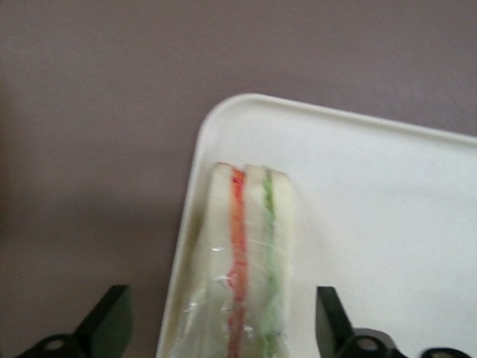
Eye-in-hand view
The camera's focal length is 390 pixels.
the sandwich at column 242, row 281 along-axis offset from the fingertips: 32 millimeters
